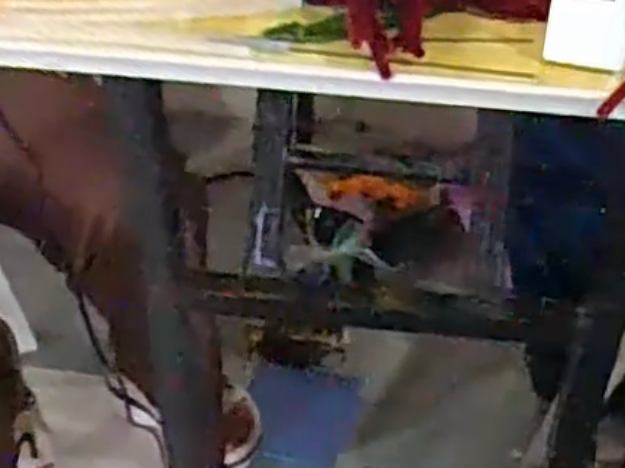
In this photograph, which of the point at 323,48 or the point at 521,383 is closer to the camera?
the point at 323,48

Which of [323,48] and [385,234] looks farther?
[385,234]

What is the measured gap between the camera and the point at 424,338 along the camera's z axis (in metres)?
1.300

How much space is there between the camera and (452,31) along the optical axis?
1.902 ft

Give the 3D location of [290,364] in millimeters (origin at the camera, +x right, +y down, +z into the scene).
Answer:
(-30, 178, 1290)

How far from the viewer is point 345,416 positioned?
4.162 feet

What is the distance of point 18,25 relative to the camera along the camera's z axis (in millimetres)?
594

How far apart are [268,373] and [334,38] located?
0.774m

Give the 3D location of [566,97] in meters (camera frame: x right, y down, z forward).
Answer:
(0.147, -0.079, 0.535)

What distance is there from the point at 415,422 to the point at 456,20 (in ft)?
2.531

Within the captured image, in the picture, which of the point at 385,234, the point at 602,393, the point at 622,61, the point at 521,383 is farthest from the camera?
the point at 385,234

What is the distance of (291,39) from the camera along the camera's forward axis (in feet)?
1.861

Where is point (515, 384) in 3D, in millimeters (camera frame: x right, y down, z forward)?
(271, 201, 1246)

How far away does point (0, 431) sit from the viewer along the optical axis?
1.003m

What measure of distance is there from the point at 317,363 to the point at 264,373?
0.242 feet

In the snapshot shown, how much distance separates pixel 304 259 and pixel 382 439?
0.284 m

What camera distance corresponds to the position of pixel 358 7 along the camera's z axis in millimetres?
563

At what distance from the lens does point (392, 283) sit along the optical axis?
4.373 feet

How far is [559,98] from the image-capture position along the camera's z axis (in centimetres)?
53.4

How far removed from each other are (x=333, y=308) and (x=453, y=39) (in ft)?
2.547

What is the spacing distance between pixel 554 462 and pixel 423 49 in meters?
0.713

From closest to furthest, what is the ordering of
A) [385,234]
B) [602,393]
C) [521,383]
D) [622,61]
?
[622,61]
[602,393]
[521,383]
[385,234]

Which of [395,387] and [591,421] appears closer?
[591,421]
